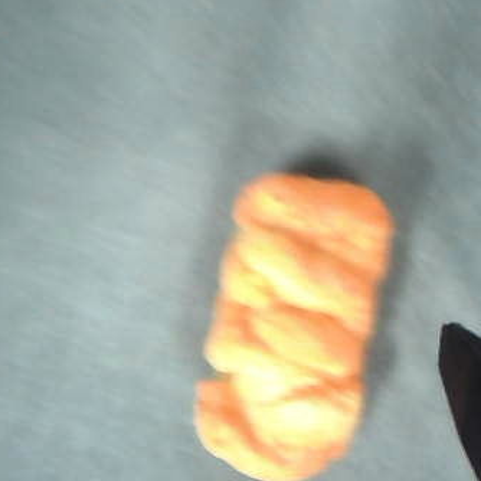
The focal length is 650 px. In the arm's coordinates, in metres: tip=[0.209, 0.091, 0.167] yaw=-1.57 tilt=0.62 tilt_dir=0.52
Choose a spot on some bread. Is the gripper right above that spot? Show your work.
Bread: at (297, 323)
Where the gripper would land: (306, 324)
Offset right in the picture ≈ -0.003 m
Offset up in the picture ≈ 0.000 m
Picture right, in the arm's axes = (cos(yaw), sin(yaw)) = (cos(-1.57), sin(-1.57)) = (0.001, -1.000)
Picture up, in the arm's axes = (-sin(yaw), cos(yaw)) = (1.000, 0.001)
Move = offset right · picture right + offset up · picture up = -0.003 · (0.001, -1.000) + 0.000 · (1.000, 0.001) = (0.000, 0.003) m
New position = tip + move = (0.209, 0.091) + (0.000, 0.003) = (0.209, 0.094) m
Length of the move = √(0.000² + 0.003²) = 0.003 m
Lined up (within 0.02 m)? 0.003 < 0.02, so yes
